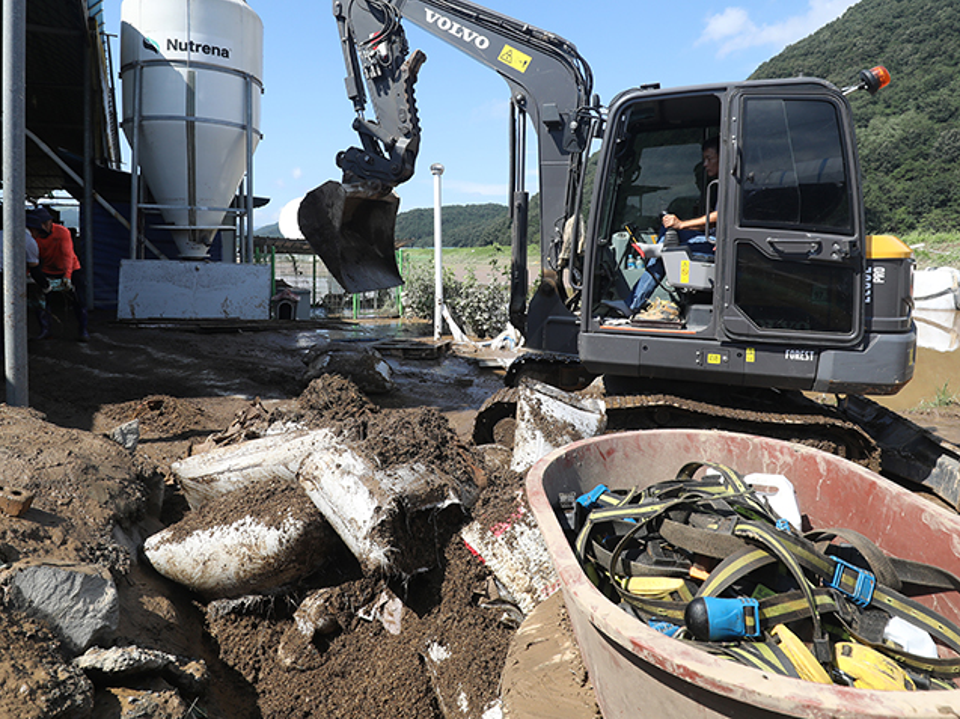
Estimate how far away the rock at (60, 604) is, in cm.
221.7
